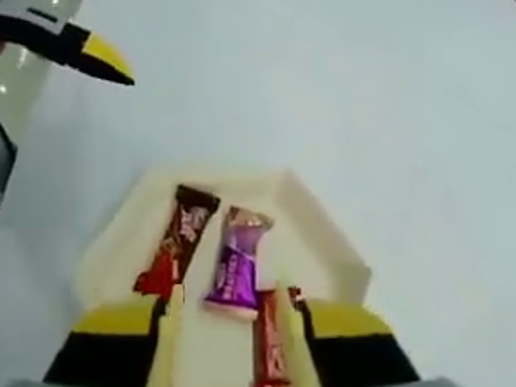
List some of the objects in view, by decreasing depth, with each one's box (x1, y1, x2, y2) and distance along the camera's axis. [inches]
1. red candy bar: [134, 185, 220, 298], 11.3 in
2. purple candy bar: [204, 207, 272, 321], 9.8 in

